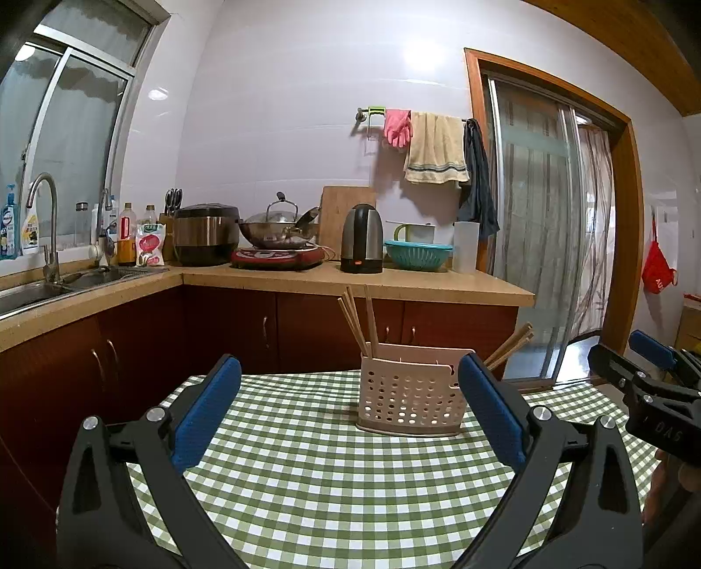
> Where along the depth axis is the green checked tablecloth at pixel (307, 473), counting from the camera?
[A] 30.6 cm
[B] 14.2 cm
A
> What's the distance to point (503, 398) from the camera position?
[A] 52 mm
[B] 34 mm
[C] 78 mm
C
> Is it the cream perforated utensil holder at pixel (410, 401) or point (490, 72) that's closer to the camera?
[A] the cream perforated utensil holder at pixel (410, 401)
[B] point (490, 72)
A
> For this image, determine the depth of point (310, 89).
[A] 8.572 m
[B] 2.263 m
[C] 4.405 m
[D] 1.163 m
D
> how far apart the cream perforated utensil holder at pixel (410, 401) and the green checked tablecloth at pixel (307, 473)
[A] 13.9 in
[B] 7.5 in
B
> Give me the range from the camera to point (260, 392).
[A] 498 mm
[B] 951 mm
A
